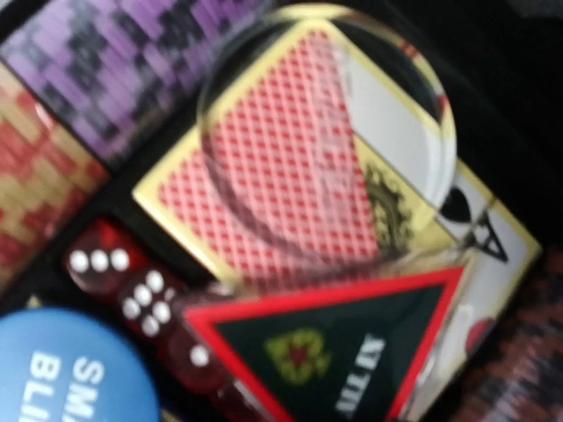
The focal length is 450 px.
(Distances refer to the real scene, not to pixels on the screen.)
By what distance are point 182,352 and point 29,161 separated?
54 millimetres

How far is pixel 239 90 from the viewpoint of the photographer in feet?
0.336

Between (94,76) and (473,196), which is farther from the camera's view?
(473,196)

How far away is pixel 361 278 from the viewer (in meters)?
0.096

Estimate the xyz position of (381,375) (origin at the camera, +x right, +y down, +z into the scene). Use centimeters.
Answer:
(2.3, 3.7, 9.6)

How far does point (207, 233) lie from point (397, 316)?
46mm

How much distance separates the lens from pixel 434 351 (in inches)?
3.84

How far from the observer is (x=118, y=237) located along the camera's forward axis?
10.2 centimetres

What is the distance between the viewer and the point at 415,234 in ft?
0.345

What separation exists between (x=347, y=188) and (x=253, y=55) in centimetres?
3.8

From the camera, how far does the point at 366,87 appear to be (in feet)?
0.346

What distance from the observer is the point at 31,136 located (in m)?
0.080

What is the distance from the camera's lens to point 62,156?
3.33 inches

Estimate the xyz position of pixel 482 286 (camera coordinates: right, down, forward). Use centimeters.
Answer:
(5.4, 2.0, 11.1)

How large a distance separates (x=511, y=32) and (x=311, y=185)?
0.063 meters

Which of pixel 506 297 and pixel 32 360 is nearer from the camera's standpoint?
pixel 32 360

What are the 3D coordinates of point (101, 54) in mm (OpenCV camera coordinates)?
(-35, -31, 84)

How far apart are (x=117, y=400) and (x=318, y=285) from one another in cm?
5.1

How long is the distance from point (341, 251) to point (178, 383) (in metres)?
0.049

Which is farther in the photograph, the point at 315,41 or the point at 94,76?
the point at 315,41

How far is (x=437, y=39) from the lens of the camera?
104 mm
